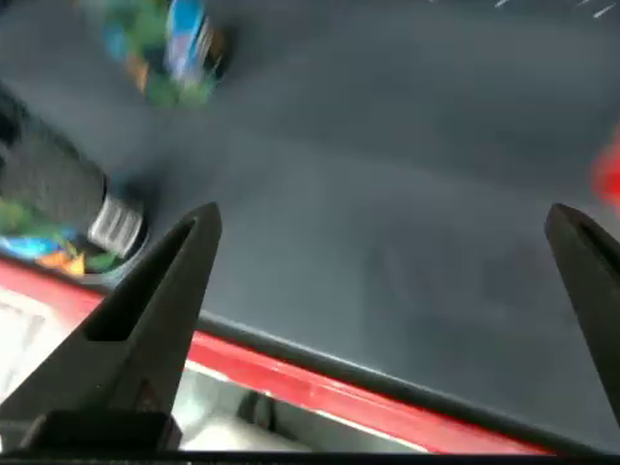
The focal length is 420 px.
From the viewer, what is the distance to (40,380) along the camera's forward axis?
7.5cm

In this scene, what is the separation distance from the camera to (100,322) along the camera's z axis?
0.286 ft

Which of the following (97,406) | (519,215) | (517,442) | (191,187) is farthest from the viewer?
(191,187)

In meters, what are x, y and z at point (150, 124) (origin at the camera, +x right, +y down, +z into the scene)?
(-0.122, -0.083, 0.341)

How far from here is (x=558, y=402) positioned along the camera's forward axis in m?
0.208

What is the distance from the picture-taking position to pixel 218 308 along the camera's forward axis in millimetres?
268

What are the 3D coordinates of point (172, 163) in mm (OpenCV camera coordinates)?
(-99, -50, 321)

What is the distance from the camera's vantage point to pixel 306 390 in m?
0.240

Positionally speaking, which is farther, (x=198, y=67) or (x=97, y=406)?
(x=198, y=67)

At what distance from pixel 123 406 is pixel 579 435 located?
0.220 m

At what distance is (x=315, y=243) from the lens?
0.273 metres

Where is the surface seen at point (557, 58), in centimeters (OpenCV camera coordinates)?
(18.2, -12.8, 29.5)

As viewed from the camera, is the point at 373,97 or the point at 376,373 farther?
the point at 373,97

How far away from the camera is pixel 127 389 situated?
0.258 ft

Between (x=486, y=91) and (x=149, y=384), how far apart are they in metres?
0.294

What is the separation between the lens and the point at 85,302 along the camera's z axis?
28.7 centimetres

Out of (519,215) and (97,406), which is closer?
(97,406)

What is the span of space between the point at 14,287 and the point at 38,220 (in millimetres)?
105

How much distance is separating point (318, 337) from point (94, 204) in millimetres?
150

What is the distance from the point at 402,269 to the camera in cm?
25.4

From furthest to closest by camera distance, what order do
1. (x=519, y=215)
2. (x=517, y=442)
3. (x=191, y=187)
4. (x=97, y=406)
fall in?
(x=191, y=187) → (x=519, y=215) → (x=517, y=442) → (x=97, y=406)

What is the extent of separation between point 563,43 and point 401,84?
125 mm

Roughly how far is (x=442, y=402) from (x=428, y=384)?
0.45 inches
